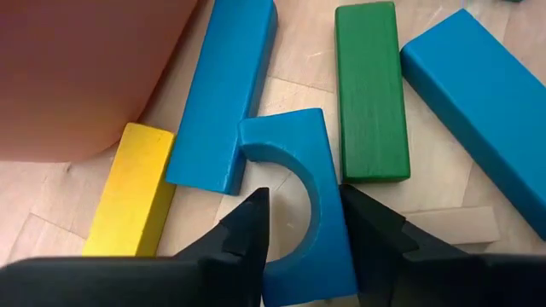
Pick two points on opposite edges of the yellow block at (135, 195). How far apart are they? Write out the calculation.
True size ~ 2.9 cm
Endpoints: (105, 186), (169, 206)
Apparent size = sqrt((169 - 105)**2 + (206 - 186)**2) = 67 px
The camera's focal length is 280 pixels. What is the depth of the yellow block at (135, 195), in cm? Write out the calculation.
Depth = focal length * true size / apparent size = 280 * 2.9 / 67 = 12.1 cm
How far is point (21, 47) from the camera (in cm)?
7.7
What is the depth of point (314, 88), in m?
0.129
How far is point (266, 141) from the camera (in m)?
0.101
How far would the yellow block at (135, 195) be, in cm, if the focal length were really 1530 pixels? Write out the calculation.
Depth = focal length * true size / apparent size = 1530 * 2.9 / 67 = 66.2 cm
